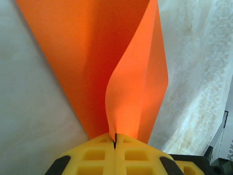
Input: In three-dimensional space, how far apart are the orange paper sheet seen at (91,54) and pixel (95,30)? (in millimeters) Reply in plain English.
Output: The estimated distance from pixel (95,30) to the orange paper sheet seen at (91,54) is 14 mm.
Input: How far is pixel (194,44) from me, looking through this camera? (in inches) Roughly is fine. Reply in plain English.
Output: Pixel (194,44) lies at roughly 7 in from the camera.
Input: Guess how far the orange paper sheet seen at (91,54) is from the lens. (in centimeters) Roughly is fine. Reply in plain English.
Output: Seen from the camera, the orange paper sheet seen at (91,54) lies at a depth of 8 cm.
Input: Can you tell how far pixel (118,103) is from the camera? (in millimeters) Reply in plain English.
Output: Pixel (118,103) lies at roughly 103 mm from the camera.
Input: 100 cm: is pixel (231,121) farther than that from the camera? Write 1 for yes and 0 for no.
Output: 0
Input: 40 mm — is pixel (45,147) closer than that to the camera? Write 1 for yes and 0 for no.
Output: 0
